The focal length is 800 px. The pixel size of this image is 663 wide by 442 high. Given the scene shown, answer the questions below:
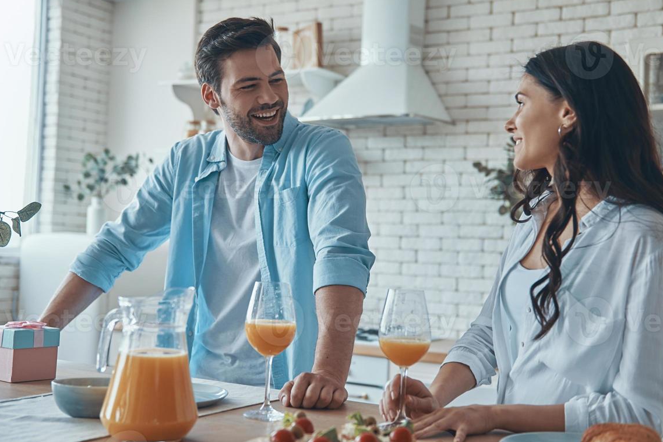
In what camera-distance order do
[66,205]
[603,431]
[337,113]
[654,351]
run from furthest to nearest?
[66,205] → [337,113] → [654,351] → [603,431]

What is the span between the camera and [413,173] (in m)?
4.22

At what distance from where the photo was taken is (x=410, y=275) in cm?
420

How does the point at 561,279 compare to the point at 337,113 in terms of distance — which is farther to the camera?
the point at 337,113

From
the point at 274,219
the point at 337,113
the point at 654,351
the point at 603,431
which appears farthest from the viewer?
the point at 337,113

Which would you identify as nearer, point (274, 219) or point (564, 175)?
point (564, 175)

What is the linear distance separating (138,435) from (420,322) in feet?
1.57

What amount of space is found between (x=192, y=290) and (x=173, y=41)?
13.6 feet

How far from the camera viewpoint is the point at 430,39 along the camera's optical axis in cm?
419

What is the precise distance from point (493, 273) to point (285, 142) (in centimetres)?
209

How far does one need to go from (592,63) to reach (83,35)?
4.21m

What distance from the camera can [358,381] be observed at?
142 inches

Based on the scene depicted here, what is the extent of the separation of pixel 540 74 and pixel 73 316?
4.26 ft

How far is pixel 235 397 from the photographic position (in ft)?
5.09

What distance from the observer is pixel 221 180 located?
87.1 inches

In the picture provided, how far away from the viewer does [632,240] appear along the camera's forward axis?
139 cm

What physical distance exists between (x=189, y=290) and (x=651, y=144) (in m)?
0.96

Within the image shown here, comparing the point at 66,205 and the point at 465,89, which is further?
the point at 66,205

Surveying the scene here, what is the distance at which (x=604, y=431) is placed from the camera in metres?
1.10

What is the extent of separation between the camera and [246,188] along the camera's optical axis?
85.3 inches

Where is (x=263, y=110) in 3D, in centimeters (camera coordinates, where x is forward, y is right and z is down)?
(211, -18, -29)

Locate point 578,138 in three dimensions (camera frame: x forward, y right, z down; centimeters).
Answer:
(156, 48, -16)

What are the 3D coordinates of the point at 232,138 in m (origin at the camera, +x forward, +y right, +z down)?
(2.25, -0.28, -0.23)
